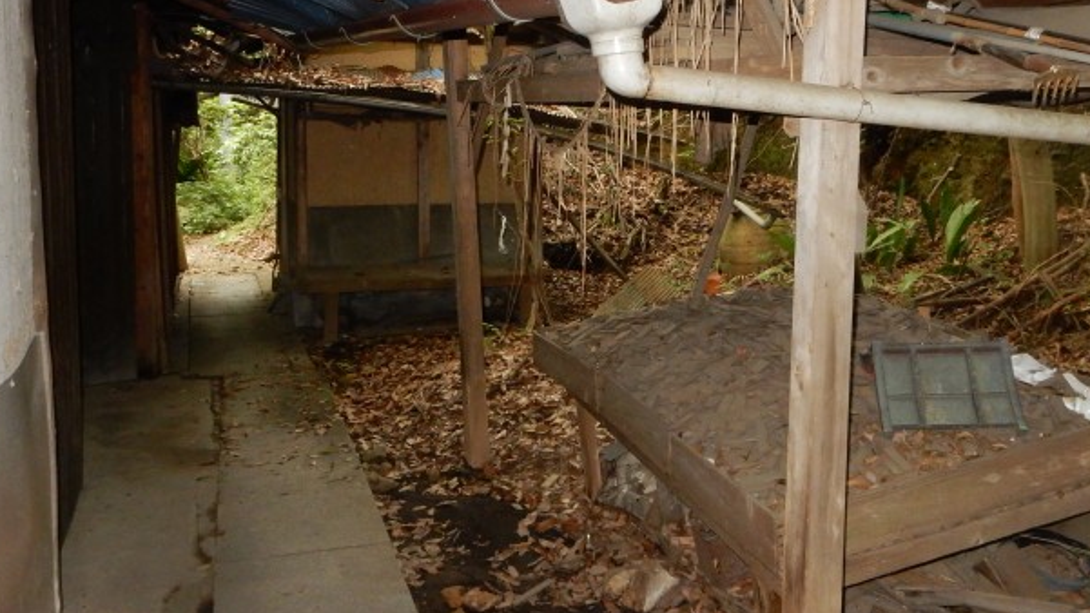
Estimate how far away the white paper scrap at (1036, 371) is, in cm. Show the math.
Edges: (1012, 355), (1053, 378)
True span ≈ 26.9 cm
Span in the image = sqrt((1053 - 1012)^2 + (378 - 355)^2) = 47 px
Focal length ≈ 860 px
Distance = focal length * true span / span in the image = 860 * 26.9 / 47 = 492.2 cm
